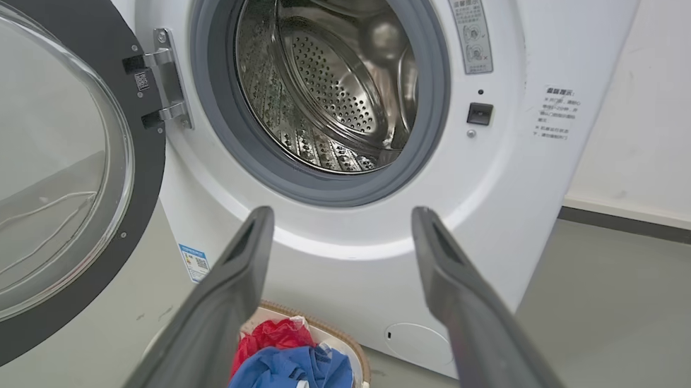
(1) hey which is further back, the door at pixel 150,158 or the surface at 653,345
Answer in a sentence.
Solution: My answer is the surface at 653,345.
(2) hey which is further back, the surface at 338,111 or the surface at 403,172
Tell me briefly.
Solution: The surface at 338,111, by depth.
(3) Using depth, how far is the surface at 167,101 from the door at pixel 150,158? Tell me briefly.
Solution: Looks like 0.085 m.
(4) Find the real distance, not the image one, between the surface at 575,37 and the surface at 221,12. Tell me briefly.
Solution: Just about 0.386 m.
